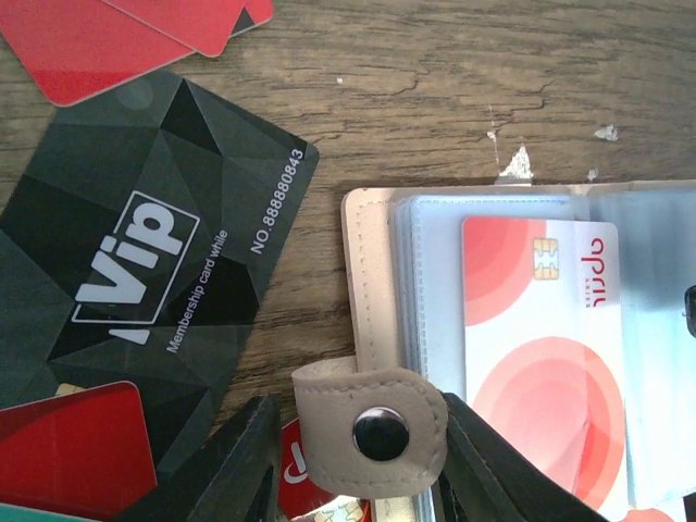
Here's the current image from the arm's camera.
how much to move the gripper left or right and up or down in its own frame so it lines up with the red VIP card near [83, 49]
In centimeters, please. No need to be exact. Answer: The sideways and vertical offset from the gripper's axis to the red VIP card near [83, 49] is 6 cm left and 8 cm up.
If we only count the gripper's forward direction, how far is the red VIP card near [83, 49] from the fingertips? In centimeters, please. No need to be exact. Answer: 3 cm ahead.
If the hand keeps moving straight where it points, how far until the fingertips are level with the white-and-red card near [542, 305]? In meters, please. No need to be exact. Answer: Around 0.03 m to go.
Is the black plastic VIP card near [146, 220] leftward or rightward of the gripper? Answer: From what I can see, left.
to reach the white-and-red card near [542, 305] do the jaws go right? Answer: Yes
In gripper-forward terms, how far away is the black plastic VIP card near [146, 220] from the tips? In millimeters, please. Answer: About 15 mm, forward only.
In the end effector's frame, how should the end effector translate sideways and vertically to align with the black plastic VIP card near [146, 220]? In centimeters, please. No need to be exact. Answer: It's 5 cm left and 4 cm up in the gripper's frame.
